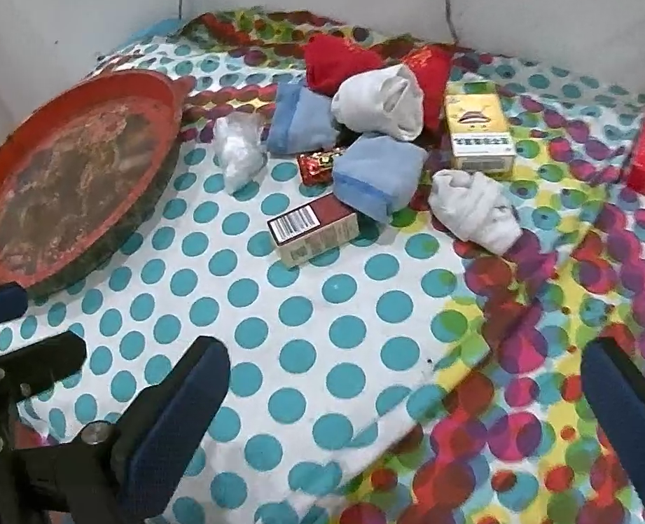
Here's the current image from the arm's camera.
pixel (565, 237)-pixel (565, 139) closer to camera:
Pixel (565, 237).
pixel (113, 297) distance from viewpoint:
33.5 centimeters.
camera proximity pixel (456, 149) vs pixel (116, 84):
Pixel (456, 149).
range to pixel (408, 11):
43.0 centimeters.
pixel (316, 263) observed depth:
32.0 centimeters.
